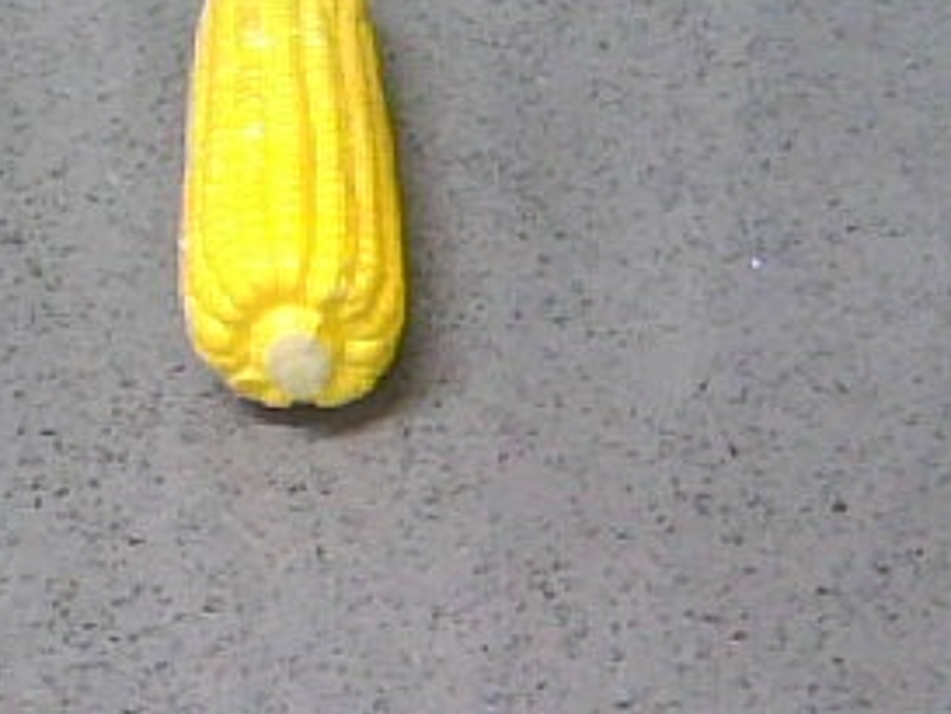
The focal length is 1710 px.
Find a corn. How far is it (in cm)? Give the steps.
Pixel: (287, 245)
Edges: (189, 154), (391, 154)
Apparent span = 391 - 189 = 202 px
Physical span: about 4.6 cm
Depth = focal length * physical span / apparent span = 1710 * 4.6 / 202 = 38.9 cm
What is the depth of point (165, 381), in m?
0.400
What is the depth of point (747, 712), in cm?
34.2
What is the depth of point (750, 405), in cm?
39.5
